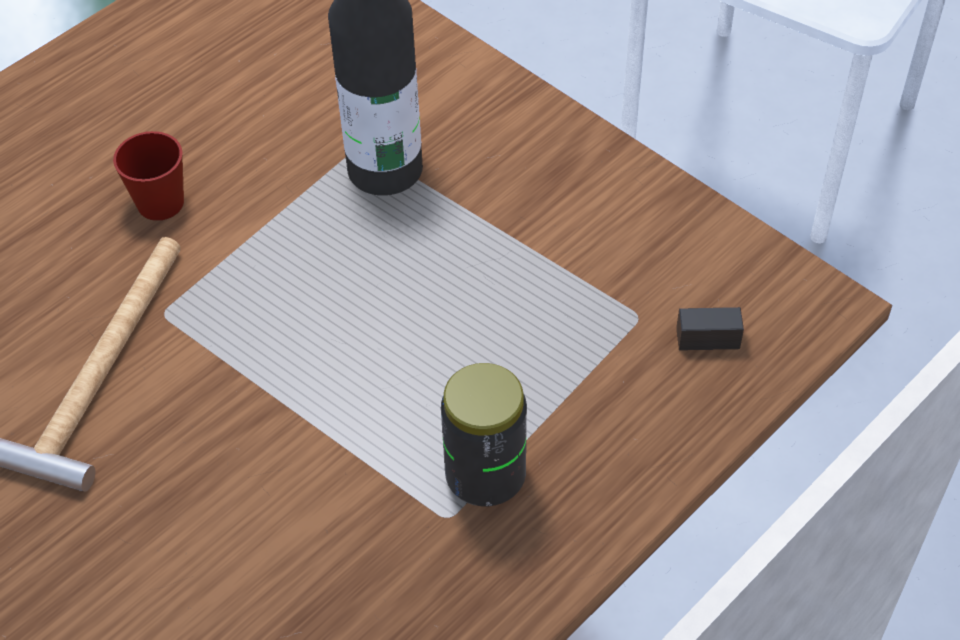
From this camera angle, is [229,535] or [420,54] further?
[420,54]

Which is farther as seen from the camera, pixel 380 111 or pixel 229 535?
pixel 380 111

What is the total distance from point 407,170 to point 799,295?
1.501 ft

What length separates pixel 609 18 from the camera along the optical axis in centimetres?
298.0

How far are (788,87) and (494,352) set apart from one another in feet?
4.76

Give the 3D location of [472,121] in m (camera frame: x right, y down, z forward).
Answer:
(-0.009, -0.236, 1.813)

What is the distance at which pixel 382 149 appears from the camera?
1.68 m

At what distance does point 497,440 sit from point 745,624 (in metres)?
0.28

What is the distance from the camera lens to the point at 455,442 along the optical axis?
4.630ft

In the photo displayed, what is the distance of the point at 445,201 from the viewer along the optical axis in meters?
1.74

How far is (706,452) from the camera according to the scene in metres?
1.52

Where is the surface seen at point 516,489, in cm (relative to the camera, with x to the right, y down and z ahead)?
(3.6, 16.5, 148.5)

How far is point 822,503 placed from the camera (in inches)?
52.19

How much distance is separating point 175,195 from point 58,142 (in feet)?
0.66

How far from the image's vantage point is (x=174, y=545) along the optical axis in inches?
57.89

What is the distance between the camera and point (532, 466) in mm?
1518
